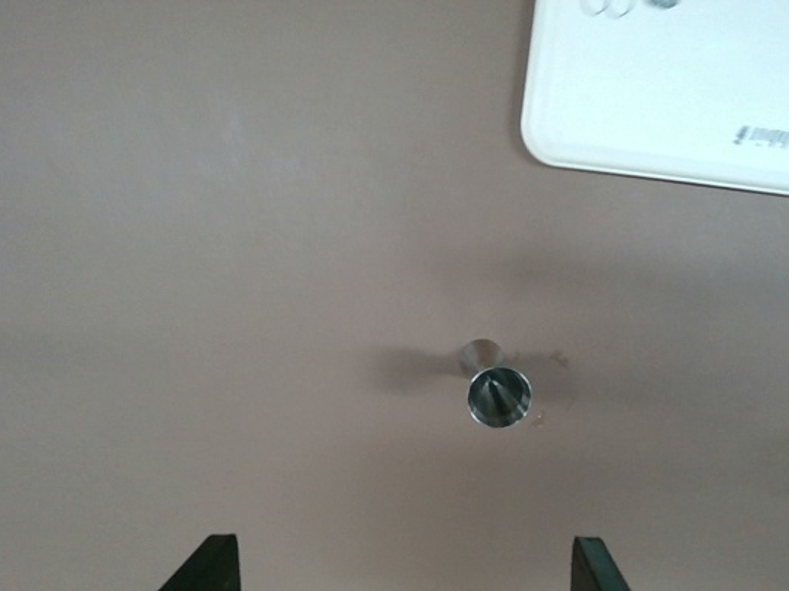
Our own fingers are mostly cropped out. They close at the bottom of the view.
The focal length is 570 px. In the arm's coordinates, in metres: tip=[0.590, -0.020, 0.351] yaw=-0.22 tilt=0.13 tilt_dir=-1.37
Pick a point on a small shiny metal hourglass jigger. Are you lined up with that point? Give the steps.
Small shiny metal hourglass jigger: at (499, 390)
Going straight down, the gripper lands at: (407, 342)
Offset right in the image ≈ 0.069 m
Offset up in the image ≈ -0.018 m
Image right, in the arm's axes = (cos(yaw), sin(yaw)) = (cos(-0.22), sin(-0.22)) = (0.976, -0.218)
Image up, in the arm's axes = (-sin(yaw), cos(yaw)) = (0.218, 0.976)
Move = offset right × image right + offset up × image up = 0.069 × (0.976, -0.218) + (-0.018) × (0.218, 0.976) = (0.063, -0.033) m
New position = tip + move = (0.590, -0.020) + (0.063, -0.033) = (0.653, -0.053) m
Length of the move = √(0.063² + (-0.033)²) = 0.071 m
Lined up (within 0.02 m)? 0.071 ≥ 0.02, so no
